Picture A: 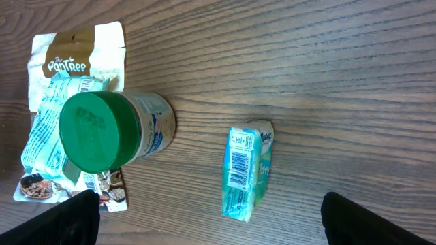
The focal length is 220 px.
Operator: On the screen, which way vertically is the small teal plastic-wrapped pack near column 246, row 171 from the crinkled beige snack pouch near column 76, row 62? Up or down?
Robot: down
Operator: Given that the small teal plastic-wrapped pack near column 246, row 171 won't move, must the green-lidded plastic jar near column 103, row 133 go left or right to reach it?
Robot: right
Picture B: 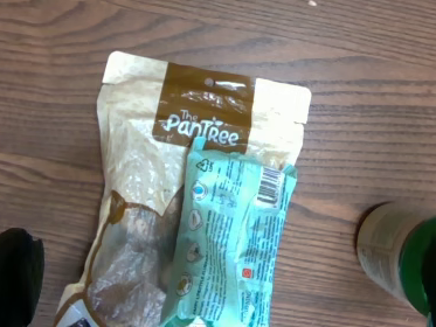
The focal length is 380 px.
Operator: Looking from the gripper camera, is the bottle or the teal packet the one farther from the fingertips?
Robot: bottle
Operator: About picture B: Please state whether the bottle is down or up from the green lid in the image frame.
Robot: up
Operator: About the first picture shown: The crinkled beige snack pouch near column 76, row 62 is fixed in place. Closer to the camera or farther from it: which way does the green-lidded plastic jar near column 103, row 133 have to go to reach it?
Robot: farther
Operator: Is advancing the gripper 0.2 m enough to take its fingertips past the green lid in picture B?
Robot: Yes.
